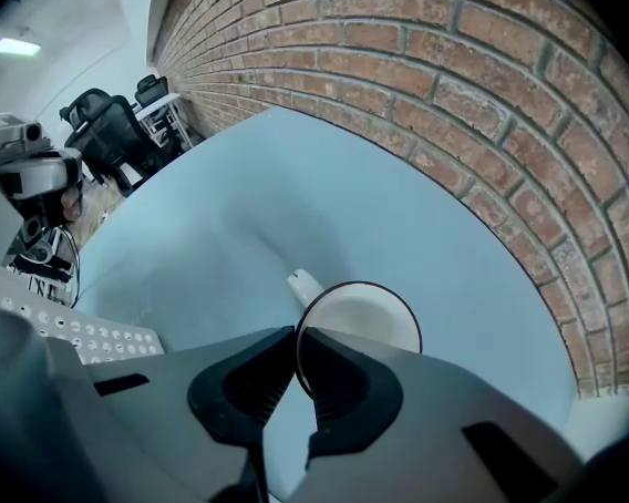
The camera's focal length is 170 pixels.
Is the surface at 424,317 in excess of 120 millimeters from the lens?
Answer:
yes
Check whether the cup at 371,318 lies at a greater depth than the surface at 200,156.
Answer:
no
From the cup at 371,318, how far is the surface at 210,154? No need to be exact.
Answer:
456 millimeters
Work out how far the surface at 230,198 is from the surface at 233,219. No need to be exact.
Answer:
49 millimeters
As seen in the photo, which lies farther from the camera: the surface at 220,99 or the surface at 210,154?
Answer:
the surface at 220,99
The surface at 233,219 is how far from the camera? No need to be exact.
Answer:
241 millimeters
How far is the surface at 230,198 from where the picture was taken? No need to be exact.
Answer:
260 millimeters
